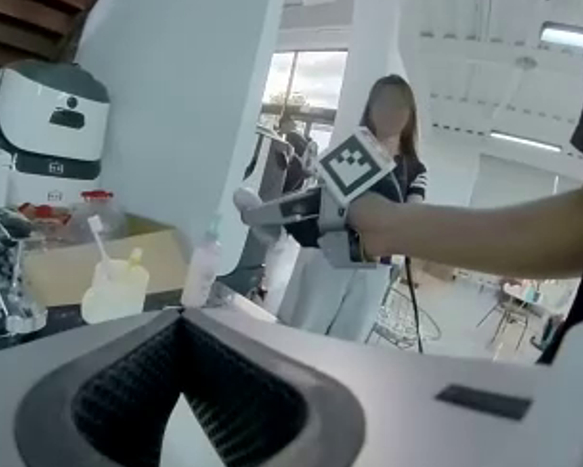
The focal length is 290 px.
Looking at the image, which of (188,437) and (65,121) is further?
(65,121)

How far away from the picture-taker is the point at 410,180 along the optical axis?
1147 mm

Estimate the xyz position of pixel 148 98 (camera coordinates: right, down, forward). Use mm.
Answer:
(-634, -624, 1118)

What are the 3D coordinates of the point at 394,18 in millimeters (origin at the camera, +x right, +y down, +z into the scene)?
(689, -1156, 1450)

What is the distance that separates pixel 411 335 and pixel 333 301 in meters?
0.760

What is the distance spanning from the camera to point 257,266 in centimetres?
176.9

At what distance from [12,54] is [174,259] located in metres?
2.084

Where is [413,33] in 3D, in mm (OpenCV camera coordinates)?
(1397, -1888, 2624)

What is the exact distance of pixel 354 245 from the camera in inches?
15.02

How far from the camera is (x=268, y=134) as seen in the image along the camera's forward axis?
150.9 centimetres

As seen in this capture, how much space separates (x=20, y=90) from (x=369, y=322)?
1770 mm

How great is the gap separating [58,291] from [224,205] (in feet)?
1.975

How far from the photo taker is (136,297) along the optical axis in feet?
1.267

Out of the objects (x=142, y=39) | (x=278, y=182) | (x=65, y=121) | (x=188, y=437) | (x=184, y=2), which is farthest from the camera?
(x=278, y=182)

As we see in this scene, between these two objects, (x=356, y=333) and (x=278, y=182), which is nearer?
(x=356, y=333)

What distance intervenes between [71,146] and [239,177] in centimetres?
77.8

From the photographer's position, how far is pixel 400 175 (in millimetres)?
1144

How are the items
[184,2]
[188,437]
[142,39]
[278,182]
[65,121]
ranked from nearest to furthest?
[188,437], [65,121], [184,2], [142,39], [278,182]

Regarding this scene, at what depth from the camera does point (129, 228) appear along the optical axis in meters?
1.134

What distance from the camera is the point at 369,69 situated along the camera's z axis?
5.034ft

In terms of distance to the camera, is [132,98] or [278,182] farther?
[278,182]

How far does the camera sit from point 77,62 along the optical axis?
1498 millimetres

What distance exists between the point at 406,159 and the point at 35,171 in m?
1.523
